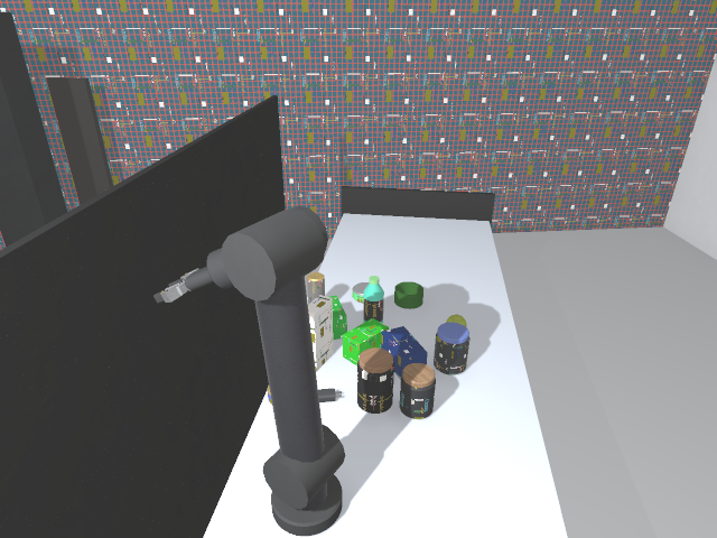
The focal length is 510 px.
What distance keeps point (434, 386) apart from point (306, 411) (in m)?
0.41

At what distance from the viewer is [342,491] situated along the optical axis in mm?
973

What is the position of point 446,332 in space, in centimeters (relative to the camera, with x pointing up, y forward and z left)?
(-16.3, 130.0, -22.6)

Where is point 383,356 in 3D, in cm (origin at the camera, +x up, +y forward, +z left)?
(-20.4, 117.3, -5.9)

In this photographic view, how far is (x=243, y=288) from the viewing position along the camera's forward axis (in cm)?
73.1

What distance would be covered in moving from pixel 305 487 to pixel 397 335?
56.4 cm

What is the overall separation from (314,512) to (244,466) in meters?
0.21

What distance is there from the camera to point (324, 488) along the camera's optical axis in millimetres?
936

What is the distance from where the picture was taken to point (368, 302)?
148.6cm

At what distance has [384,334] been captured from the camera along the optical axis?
1.35 metres

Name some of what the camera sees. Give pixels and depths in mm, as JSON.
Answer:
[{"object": "box", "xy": [402, 349], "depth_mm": 1297}, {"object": "jar", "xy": [417, 390], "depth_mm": 1139}]

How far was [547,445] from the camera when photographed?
206.1cm

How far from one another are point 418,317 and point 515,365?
334mm

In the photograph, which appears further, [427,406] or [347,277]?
[347,277]

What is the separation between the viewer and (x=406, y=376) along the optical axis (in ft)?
3.78

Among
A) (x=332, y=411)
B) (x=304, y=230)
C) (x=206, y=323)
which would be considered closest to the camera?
(x=304, y=230)

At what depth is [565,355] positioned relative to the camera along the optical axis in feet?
8.49

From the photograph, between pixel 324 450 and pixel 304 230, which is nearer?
pixel 304 230
